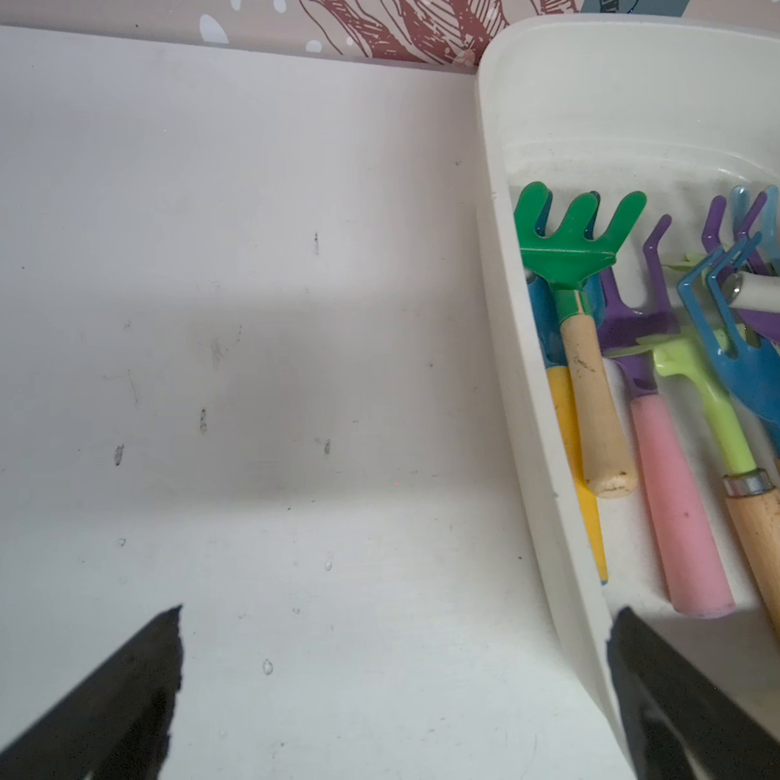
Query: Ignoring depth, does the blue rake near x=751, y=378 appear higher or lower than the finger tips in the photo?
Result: higher
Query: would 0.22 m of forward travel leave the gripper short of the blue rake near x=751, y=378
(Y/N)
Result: N
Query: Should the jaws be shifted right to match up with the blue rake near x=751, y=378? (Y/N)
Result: Y
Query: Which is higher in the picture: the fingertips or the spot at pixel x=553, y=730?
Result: the fingertips
